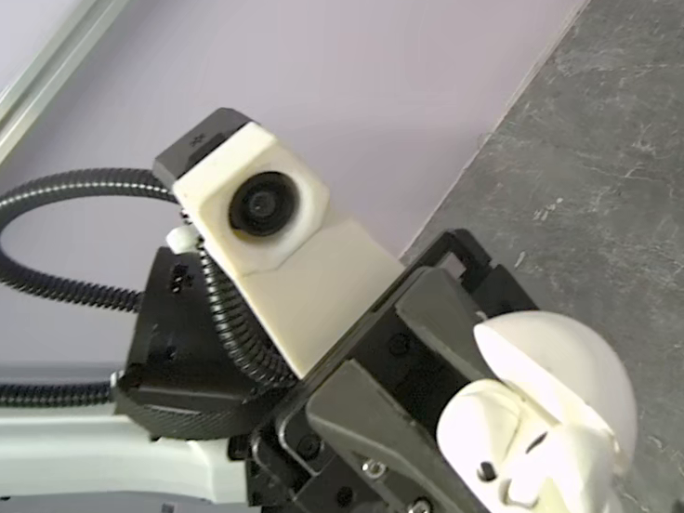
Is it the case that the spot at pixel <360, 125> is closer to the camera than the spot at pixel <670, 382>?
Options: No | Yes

No

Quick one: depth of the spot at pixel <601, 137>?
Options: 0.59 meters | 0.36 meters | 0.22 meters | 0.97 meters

0.59 meters

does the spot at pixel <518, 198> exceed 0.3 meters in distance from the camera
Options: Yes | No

Yes

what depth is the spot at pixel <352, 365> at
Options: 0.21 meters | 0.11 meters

0.21 meters

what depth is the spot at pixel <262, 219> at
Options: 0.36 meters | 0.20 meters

0.20 meters

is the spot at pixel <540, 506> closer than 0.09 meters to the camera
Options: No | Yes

No

